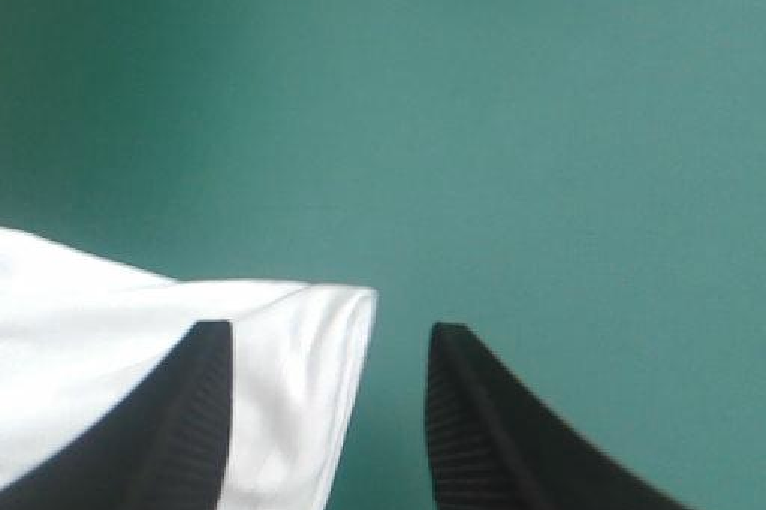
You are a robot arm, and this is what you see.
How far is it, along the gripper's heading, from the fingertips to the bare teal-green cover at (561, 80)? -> roughly 0.176 m
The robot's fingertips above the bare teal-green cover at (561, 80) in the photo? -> no
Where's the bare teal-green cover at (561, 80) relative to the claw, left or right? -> right
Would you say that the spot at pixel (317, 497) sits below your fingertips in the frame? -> yes
